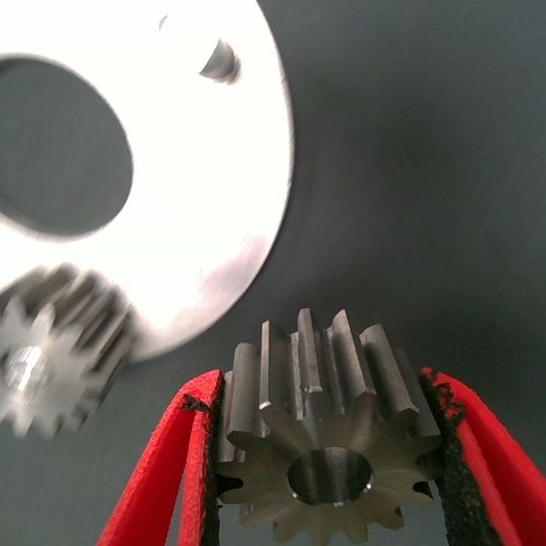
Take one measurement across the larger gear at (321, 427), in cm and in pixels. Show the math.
Real size: about 3.8 cm
Edges: (222, 421), (439, 435)
Size in pixels = sqrt((439 - 222)^2 + (435 - 421)^2) = 217 px
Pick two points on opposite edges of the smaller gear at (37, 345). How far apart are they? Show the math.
Real size: about 4.3 cm
Edges: (1, 293), (87, 415)
Size in pixels = sqrt((87 - 1)^2 + (415 - 293)^2) = 149 px
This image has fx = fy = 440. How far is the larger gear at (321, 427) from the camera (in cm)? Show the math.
Depth = focal length * real size / size in pixels = 440 * 3.8 / 217 = 7.7 cm
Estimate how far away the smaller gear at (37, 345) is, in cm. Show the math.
Depth = focal length * real size / size in pixels = 440 * 4.3 / 149 = 12.7 cm
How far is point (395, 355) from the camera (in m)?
0.088
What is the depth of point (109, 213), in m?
0.136
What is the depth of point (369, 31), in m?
0.119
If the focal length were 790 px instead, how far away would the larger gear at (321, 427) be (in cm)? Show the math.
Depth = focal length * real size / size in pixels = 790 * 3.8 / 217 = 13.8 cm
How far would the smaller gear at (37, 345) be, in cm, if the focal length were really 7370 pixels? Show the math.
Depth = focal length * real size / size in pixels = 7370 * 4.3 / 149 = 212.7 cm
